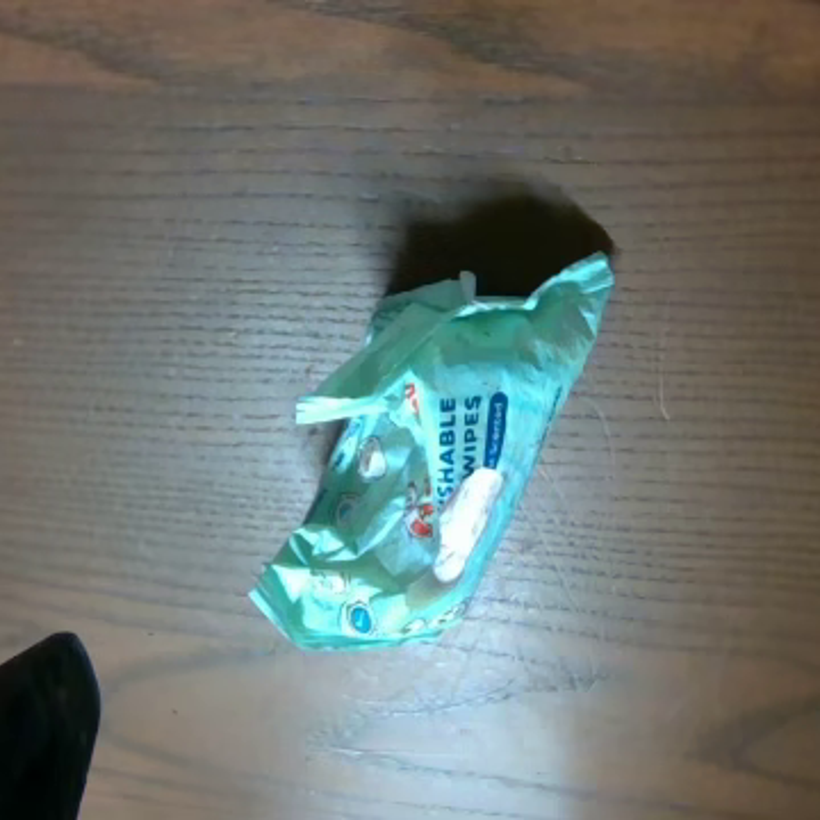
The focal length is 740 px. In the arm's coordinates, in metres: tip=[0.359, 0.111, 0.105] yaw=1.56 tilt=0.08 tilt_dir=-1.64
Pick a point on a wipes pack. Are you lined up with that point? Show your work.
Wipes pack: at (440, 465)
Spot straight below the gripper: (472, 435)
Gap right in the image ≈ -0.006 m
Gap up in the image ≈ -0.007 m
Image right, in the arm's axes = (cos(yaw), sin(yaw)) = (cos(1.56), sin(1.56)) = (0.011, 1.000)
Image up, in the arm's axes = (-sin(yaw), cos(yaw)) = (-1.000, 0.011)
Move = gap right · image right + gap up · image up = -0.006 · (0.011, 1.000) + (-0.007) · (-1.000, 0.011) = (0.007, -0.006) m
New position = tip + move = (0.359, 0.111) + (0.007, -0.006) = (0.366, 0.105) m
Length of the move = √(0.007² + (-0.006)²) = 0.009 m
Lined up (within 0.02 m)? 0.009 < 0.02, so yes
